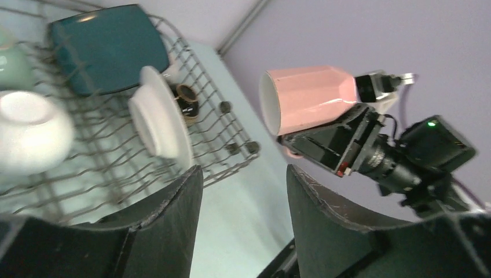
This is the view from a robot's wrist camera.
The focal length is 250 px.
For the dish rack at (x=109, y=174) to get to the mug at (x=307, y=95), it must be dragged across the image to the right.
To place the mug at (x=307, y=95) at the white plate at (x=154, y=107), the robot would have to move it horizontally to the left in the image.
Vertical direction of the dish rack at (x=109, y=174) from the mug at (x=307, y=95) in the frame: down
Toward the dish rack at (x=109, y=174), the white plate at (x=154, y=107) must move in the image in this vertical direction: down.
